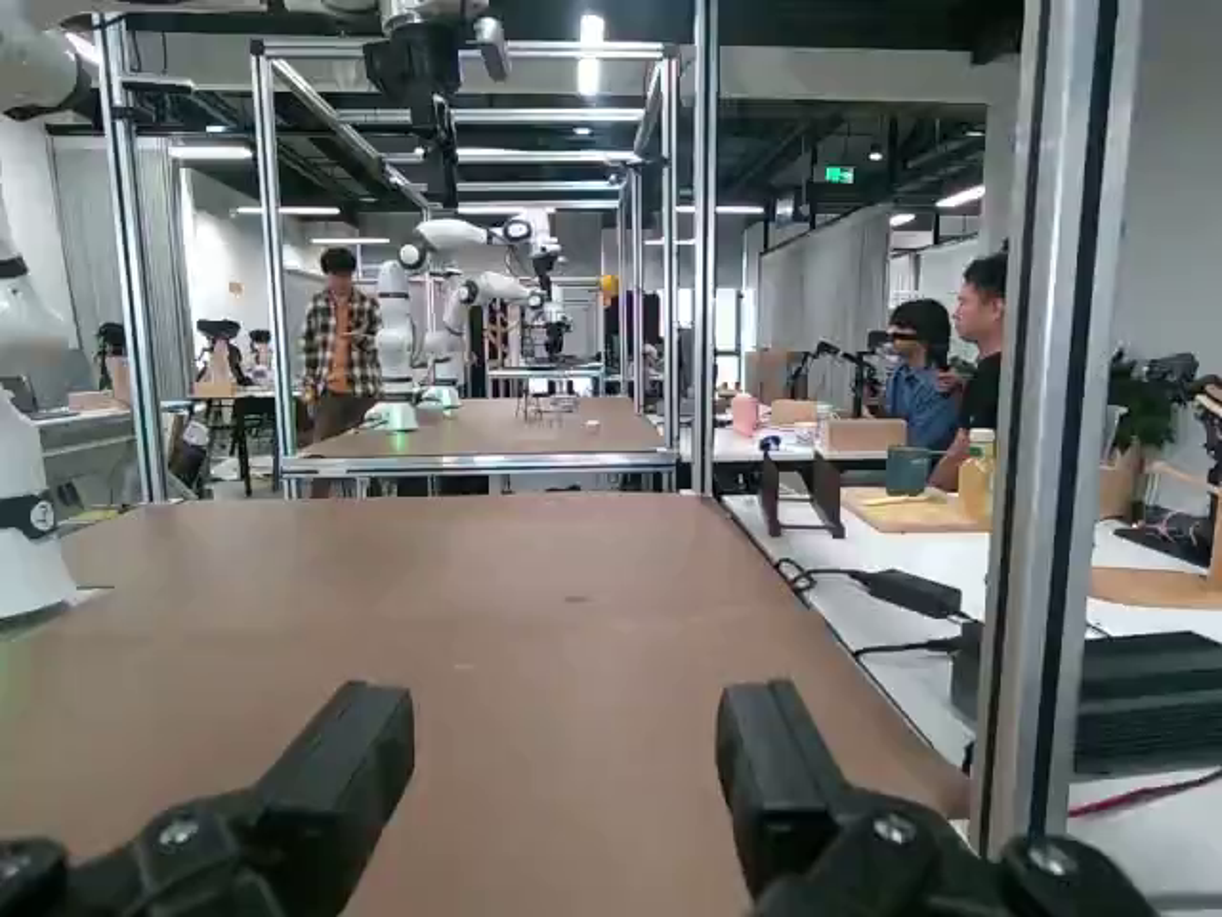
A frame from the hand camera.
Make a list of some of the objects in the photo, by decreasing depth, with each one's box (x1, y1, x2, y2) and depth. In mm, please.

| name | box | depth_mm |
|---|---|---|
| cardboard box | [743, 348, 802, 405] | 5768 |
| cardboard box | [193, 380, 237, 399] | 5586 |
| cardboard box | [67, 392, 130, 413] | 4402 |
| pink bottle | [731, 394, 760, 436] | 2838 |
| cardboard box | [825, 418, 907, 453] | 2483 |
| green cup | [886, 447, 932, 497] | 1612 |
| black metal stand | [758, 437, 846, 539] | 1458 |
| wooden cutting board | [842, 487, 991, 533] | 1404 |
| wooden cutting board | [1090, 567, 1222, 611] | 994 |
| black power adapter | [853, 569, 962, 619] | 914 |
| black power supply box | [951, 623, 1222, 776] | 570 |

